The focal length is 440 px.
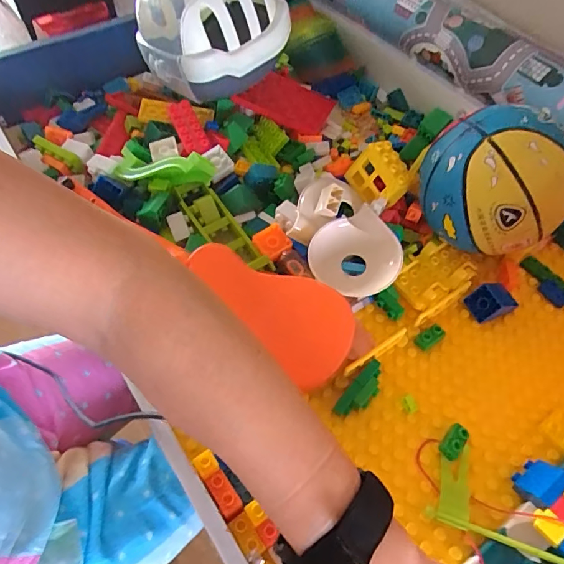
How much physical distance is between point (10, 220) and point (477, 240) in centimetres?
39.0

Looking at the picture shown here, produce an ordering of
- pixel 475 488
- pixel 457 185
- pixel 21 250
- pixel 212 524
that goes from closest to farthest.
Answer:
pixel 21 250 < pixel 212 524 < pixel 475 488 < pixel 457 185

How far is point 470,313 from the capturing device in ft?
1.552

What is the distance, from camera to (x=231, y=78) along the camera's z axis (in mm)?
547

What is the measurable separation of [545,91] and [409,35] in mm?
202

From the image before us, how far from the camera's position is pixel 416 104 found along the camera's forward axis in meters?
0.699

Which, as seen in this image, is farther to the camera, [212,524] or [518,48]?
[518,48]

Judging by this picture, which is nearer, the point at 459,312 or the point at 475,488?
the point at 475,488

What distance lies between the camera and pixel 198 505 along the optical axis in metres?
0.309

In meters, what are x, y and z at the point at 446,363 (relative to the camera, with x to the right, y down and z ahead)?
(0.163, 0.081, 0.441)

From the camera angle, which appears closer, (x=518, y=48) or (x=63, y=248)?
(x=63, y=248)

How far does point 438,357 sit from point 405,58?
1.493 ft

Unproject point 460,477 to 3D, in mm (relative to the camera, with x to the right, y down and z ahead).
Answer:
(150, 164, 372)

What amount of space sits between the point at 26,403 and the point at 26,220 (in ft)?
1.269

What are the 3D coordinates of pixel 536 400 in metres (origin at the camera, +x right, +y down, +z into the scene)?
(0.242, 0.113, 0.421)

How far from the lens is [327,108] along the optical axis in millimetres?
686

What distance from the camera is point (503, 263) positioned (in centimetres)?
50.7

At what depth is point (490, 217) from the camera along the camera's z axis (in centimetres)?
40.8

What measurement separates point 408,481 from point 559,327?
24.3 cm

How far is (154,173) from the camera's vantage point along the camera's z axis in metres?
0.531

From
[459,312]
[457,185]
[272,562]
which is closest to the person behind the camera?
[272,562]

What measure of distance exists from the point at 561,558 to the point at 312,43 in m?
0.712

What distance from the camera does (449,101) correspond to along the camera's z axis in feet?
2.047
